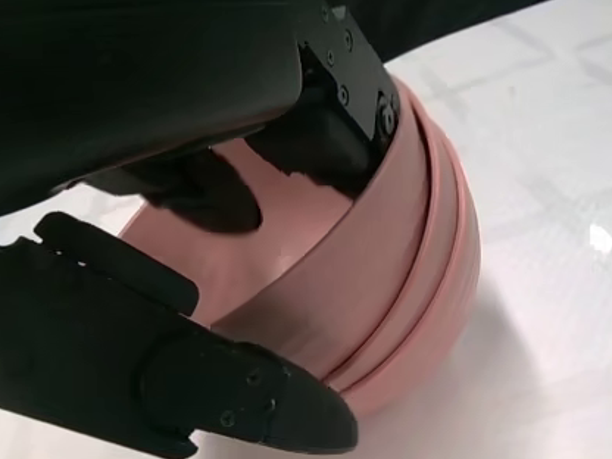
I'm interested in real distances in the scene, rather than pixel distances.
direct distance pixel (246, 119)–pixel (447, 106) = 347 millimeters
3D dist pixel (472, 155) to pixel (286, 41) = 277 millimeters
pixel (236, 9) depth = 76 millimeters
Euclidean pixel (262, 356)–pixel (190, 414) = 17 millimeters
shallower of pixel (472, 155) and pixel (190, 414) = Pixel (190, 414)
